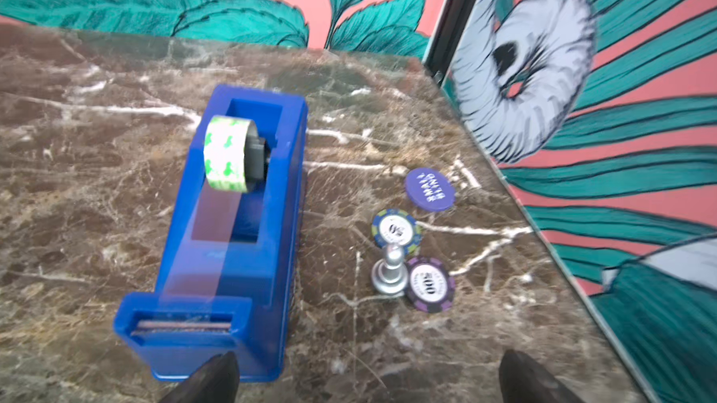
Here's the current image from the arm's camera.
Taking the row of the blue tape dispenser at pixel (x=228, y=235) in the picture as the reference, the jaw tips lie below it.
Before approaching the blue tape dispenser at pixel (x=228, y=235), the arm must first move 2.6 inches left and 0.9 inches up.
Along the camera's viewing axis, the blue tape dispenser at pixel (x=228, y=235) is 5.1 inches out.
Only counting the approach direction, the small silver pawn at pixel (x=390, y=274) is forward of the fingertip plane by 3.1 inches.
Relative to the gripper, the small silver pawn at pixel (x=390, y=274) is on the right.
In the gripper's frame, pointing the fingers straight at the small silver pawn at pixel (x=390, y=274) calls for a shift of 0.6 inches right and 0.9 inches down.
